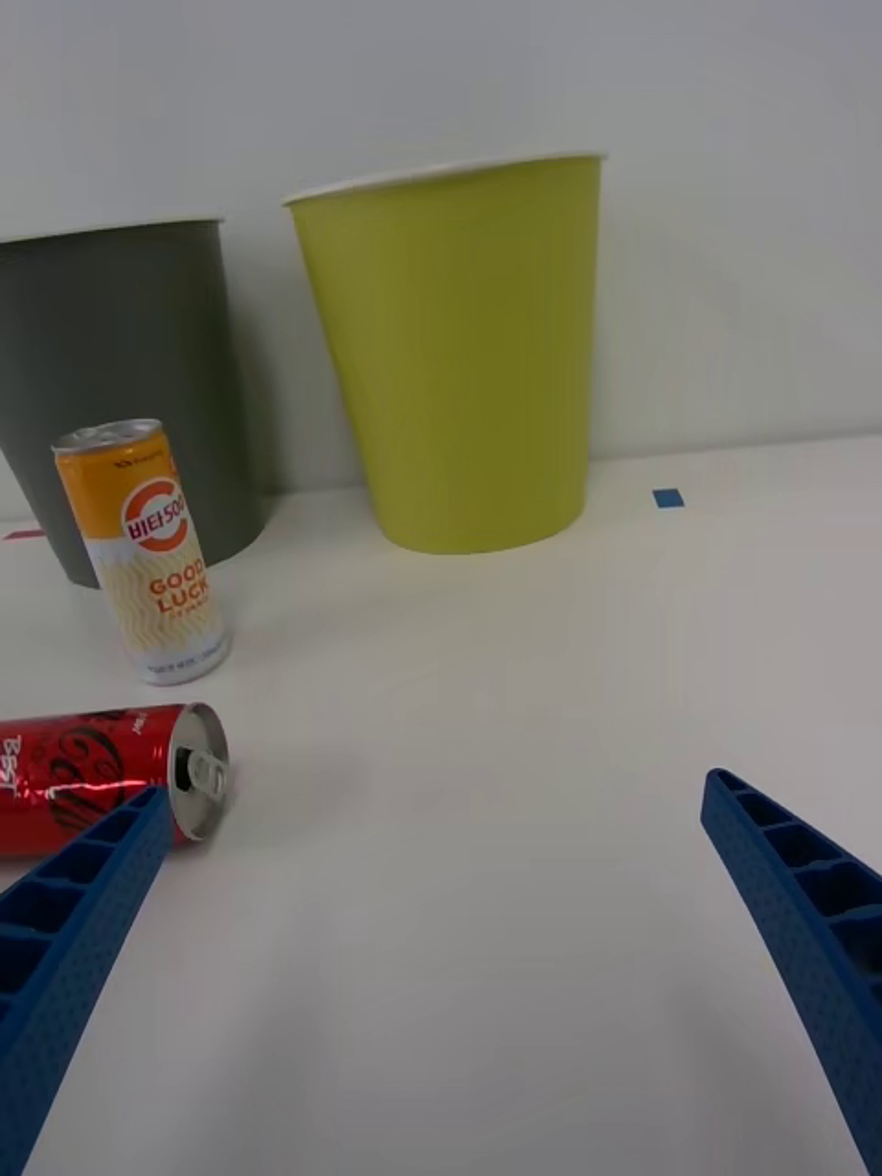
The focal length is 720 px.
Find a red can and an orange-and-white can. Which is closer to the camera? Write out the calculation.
Red can: at (50, 781), depth: about 25.7 cm
Orange-and-white can: at (127, 497), depth: about 34.3 cm
Comparison: 25.7 < 34.3
Answer: red can
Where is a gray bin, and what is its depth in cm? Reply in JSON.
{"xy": [138, 320], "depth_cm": 45.2}
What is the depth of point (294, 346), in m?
0.61
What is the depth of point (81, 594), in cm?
52.3
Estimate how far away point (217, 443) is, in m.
0.52
